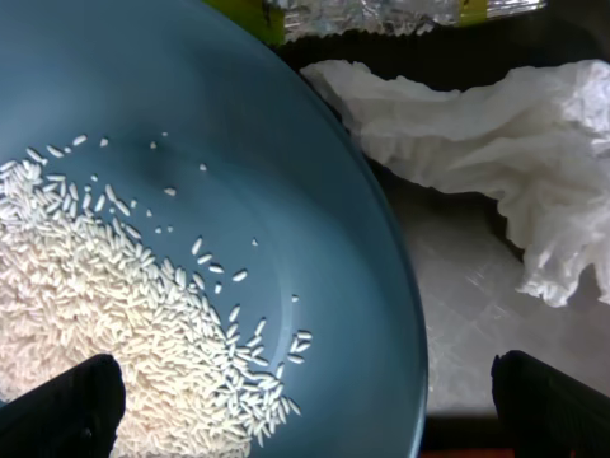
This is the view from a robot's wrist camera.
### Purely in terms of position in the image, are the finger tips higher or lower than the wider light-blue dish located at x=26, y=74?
lower

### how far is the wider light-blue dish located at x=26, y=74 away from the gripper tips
~12.9 centimeters

